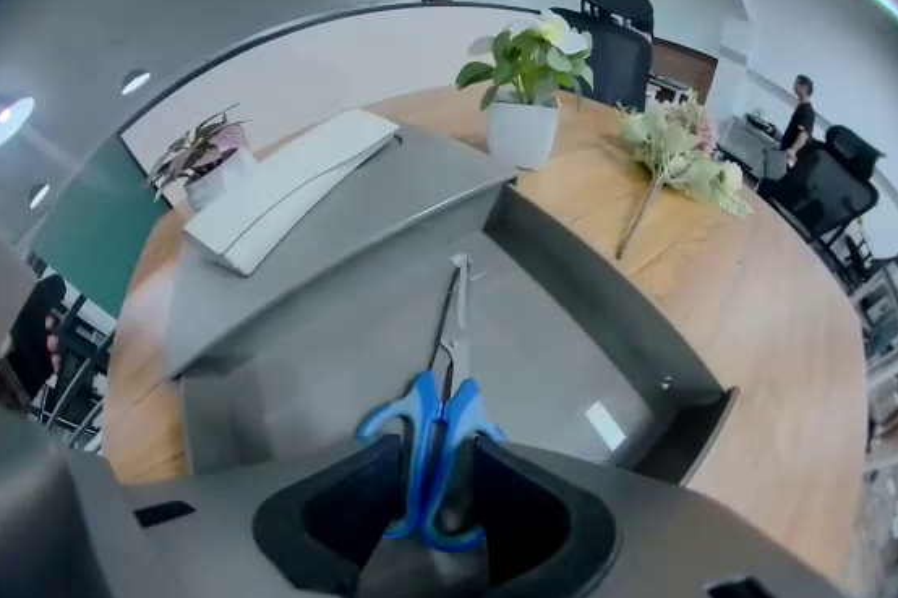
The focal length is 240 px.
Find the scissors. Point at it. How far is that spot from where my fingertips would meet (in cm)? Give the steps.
Where the fingertips would meet: pixel (421, 434), depth ≈ 10.7 cm
Scissors: pixel (443, 396), depth ≈ 11.4 cm
Ahead = object depth − fingertip depth = 11.4 − 10.7 = 0.7 cm
Right of the fingertips ≈ 1.0 cm
Down from the fingertips ≈ -1.6 cm
Straight-line distance = √(ahead² + right² + down²) = √(0.7² + 1.0² + (-1.6)²) = 2.0 cm
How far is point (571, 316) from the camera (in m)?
0.13
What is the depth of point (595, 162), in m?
0.23
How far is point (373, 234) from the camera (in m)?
0.12
